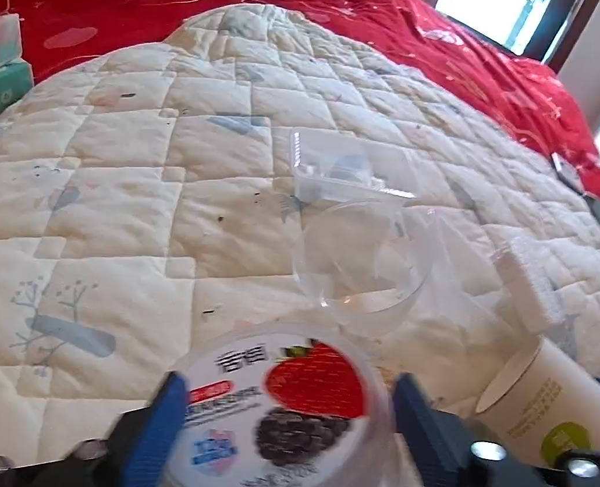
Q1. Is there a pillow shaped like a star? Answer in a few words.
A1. No, none in view.

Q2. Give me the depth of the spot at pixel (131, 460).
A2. 2.5 inches

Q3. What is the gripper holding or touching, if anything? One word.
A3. Tub

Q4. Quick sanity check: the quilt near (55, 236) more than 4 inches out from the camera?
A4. Yep

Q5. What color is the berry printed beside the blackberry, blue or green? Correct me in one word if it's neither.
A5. Red

